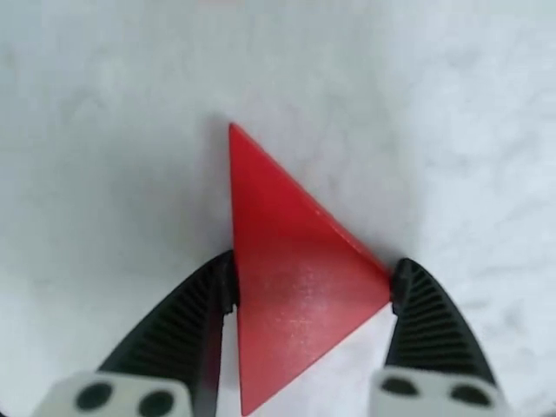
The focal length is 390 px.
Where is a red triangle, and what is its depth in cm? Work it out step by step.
Location: (311, 284)
Opposite edges: (238, 269), (379, 263)
Size in pixels = √((379 − 238)² + (269 − 263)²) = 141 px
True size ≈ 4.3 cm
Depth = focal length × true size / size in pixels = 390 × 4.3 / 141 = 11.9 cm
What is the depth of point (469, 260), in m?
0.125
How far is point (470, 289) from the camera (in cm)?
13.0
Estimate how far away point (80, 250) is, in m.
0.125
